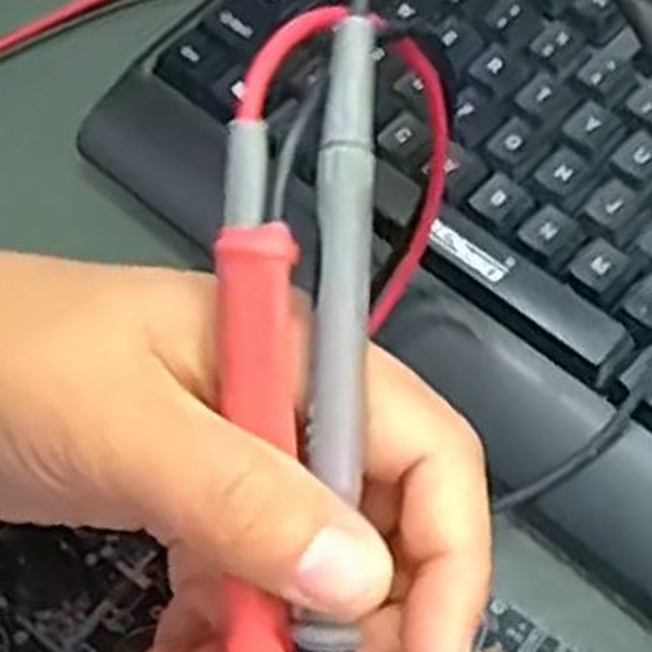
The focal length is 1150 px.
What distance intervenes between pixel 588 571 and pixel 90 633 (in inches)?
5.46

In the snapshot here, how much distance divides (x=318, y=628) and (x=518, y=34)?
0.244m

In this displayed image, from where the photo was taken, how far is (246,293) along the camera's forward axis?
202mm

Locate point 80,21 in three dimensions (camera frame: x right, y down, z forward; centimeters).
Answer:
(-9.1, -11.2, 43.7)

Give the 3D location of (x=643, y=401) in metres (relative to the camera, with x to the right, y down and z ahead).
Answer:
(0.086, 0.021, 0.310)

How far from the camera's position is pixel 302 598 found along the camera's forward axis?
18.9 cm

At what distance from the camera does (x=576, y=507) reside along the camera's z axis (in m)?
0.318

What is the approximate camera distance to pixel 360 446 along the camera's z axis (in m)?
0.205

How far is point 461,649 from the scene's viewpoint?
19.4 centimetres

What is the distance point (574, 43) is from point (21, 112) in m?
0.210

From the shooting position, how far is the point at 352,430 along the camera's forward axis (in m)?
0.204

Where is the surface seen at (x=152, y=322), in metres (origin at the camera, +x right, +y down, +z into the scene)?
(-0.031, 0.000, 0.208)

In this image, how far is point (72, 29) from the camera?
1.438 feet

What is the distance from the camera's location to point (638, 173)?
349mm

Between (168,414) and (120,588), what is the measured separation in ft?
0.286

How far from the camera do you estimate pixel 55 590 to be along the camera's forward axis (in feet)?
0.879
